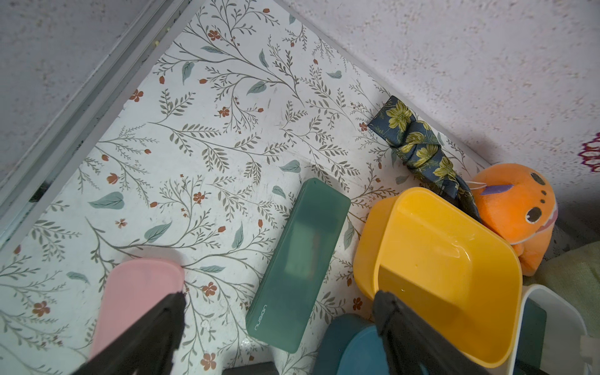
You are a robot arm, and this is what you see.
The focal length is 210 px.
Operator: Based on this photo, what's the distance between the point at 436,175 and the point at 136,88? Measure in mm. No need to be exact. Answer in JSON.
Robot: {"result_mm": 433}
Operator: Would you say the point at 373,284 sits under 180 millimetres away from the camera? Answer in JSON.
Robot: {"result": false}
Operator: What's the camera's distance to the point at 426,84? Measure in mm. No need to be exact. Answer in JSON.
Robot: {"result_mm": 358}
